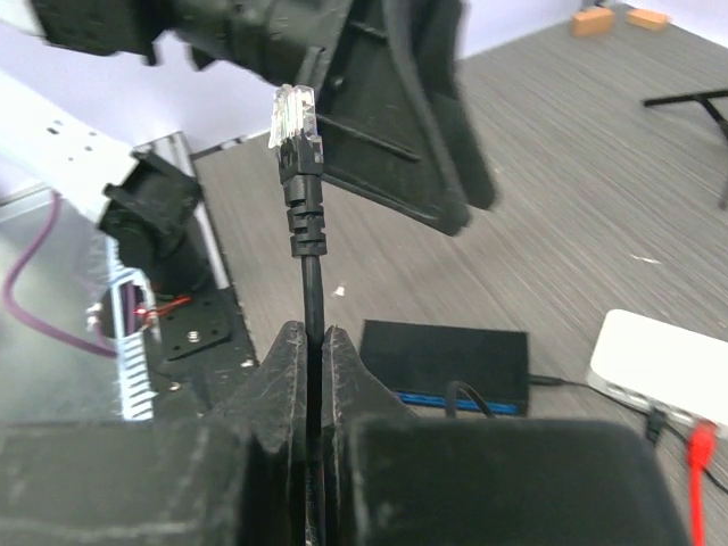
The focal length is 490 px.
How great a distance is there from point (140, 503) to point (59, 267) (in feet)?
2.137

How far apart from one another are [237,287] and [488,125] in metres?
0.379

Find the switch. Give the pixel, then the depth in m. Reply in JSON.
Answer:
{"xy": [444, 358], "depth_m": 0.409}

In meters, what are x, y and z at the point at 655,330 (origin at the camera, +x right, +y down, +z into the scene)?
(0.231, 0.046, 0.406)

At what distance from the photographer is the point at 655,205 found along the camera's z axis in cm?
52.3

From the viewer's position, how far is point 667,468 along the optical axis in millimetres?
362

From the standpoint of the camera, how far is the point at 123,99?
67.0 cm

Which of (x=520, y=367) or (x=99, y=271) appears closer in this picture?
(x=520, y=367)

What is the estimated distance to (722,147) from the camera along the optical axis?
564mm

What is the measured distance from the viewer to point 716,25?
70.4cm

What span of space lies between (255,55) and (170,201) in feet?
0.700

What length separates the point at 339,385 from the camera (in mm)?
96

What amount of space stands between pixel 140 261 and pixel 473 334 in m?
0.305

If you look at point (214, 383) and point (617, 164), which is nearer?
point (214, 383)

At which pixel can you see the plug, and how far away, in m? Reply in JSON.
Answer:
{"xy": [292, 120], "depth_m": 0.128}

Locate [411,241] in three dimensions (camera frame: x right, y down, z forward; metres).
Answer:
(0.049, -0.033, 0.533)

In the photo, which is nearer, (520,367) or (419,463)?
(419,463)

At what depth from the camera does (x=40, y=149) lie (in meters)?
0.381

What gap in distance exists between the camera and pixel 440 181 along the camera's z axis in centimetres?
21.2
